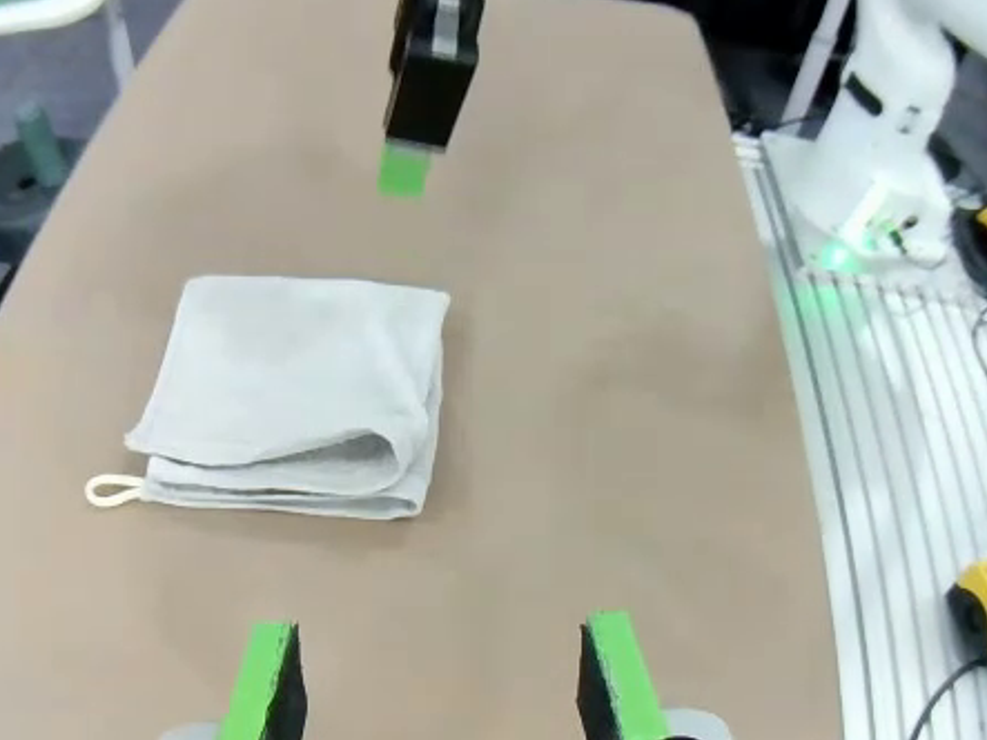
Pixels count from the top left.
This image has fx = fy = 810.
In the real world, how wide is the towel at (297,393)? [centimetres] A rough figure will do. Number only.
19
